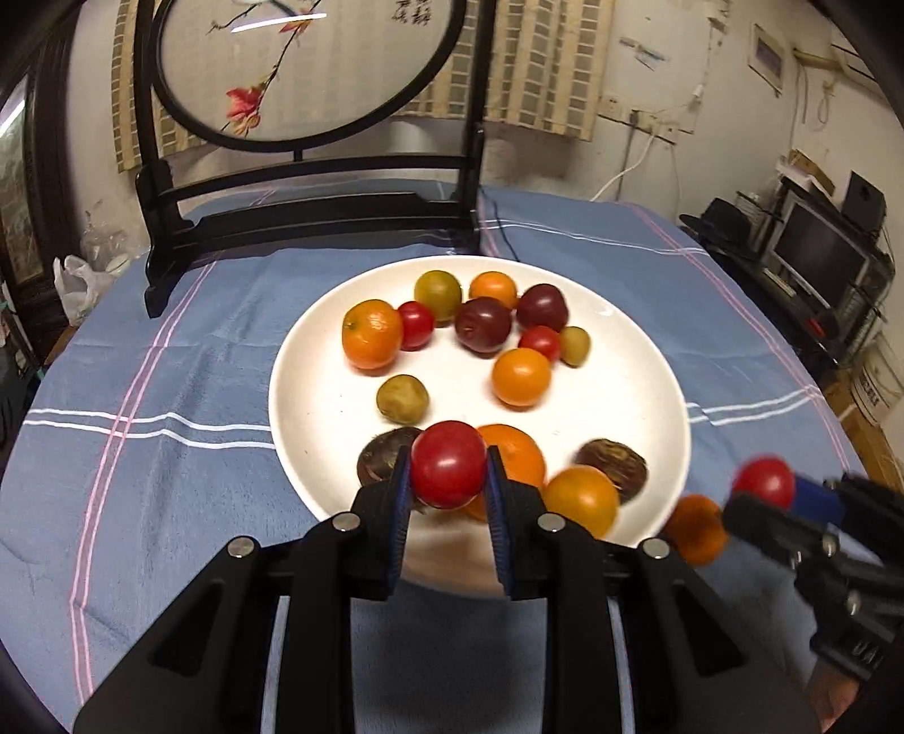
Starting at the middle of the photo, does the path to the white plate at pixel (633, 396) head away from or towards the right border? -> towards
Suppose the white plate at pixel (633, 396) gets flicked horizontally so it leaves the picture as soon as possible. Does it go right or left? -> right
